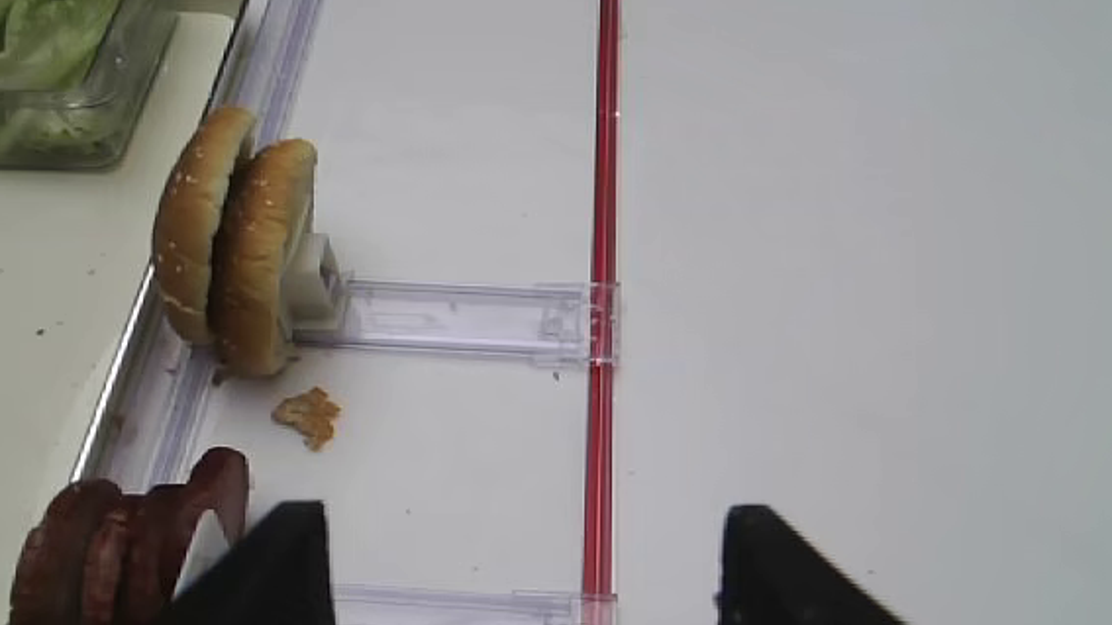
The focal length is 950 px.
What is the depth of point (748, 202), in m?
0.44
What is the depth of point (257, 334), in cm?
34.6
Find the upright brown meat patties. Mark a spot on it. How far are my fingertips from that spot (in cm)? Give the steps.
Where the fingertips would meet: pixel (525, 578), depth ≈ 11.9 cm
Upright brown meat patties: pixel (116, 551), depth ≈ 28.5 cm
Forward = object depth - fingertip depth = 28.5 - 11.9 = 16.6 cm
Right of the fingertips ≈ -12.1 cm
Down from the fingertips ≈ 3.8 cm
Total distance = sqrt(forward^2 + right^2 + down^2) = sqrt(16.6^2 + (-12.1)^2 + 3.8^2) = 20.9 cm
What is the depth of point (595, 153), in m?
0.46
